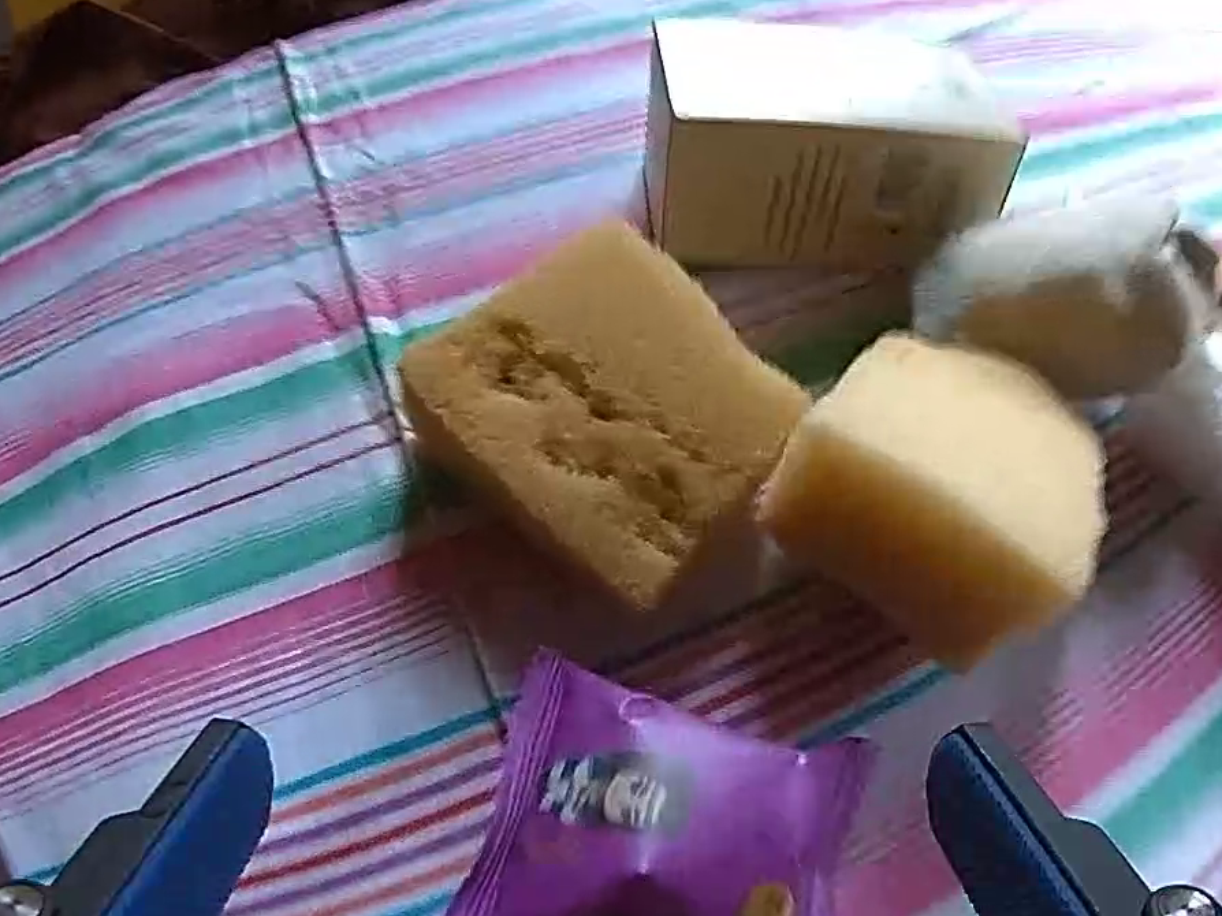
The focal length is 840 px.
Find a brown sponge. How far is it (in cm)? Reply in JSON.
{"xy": [603, 427], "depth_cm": 15.7}
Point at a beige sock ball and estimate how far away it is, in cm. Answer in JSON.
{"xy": [1061, 304], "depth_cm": 16.2}
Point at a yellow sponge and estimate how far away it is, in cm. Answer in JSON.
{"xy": [938, 495], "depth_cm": 12.6}
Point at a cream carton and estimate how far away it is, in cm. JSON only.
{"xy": [822, 167], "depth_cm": 19.6}
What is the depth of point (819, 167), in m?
0.196
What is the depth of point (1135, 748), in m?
0.146
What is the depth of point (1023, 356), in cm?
16.9
